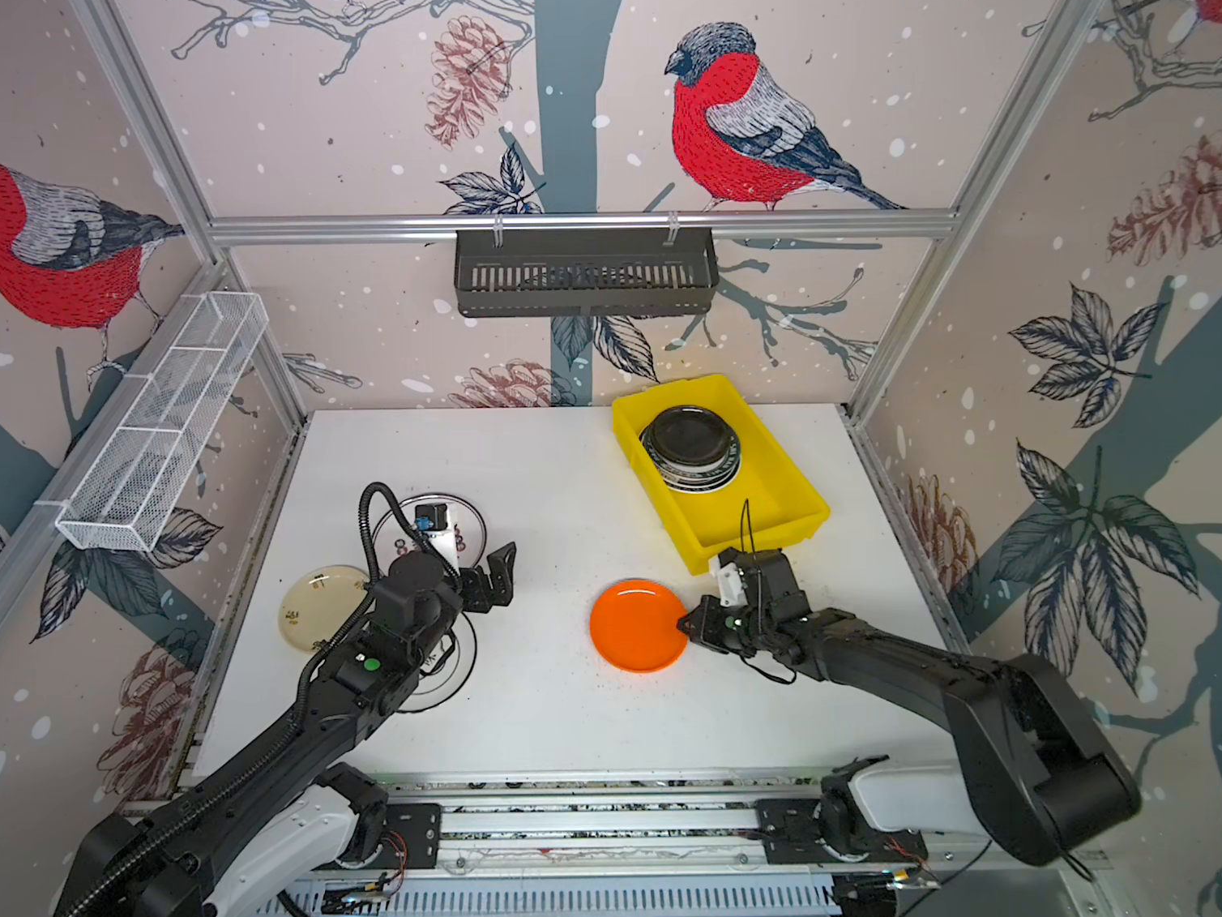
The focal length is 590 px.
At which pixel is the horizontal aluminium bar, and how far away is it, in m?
(946, 227), 0.961 m
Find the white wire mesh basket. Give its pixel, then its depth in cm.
(138, 471), 74.3 cm
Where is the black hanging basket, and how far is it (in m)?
(503, 272), 0.972 m
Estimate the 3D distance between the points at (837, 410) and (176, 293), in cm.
126.3
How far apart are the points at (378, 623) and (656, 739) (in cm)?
45.2
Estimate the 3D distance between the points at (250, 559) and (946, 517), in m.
1.234
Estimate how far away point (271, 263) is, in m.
1.031
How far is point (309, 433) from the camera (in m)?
1.237
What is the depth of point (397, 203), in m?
0.956
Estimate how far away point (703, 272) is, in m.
0.952
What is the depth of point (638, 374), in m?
1.243
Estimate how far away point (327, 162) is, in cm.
90.9
